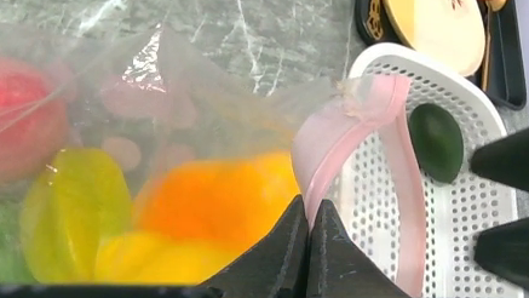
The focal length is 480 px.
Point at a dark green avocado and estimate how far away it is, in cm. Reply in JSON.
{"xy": [435, 130], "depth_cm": 51.3}
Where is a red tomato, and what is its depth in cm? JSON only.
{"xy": [10, 125], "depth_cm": 27.4}
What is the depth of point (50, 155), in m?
0.278
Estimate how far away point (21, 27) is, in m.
0.327
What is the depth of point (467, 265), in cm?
52.2
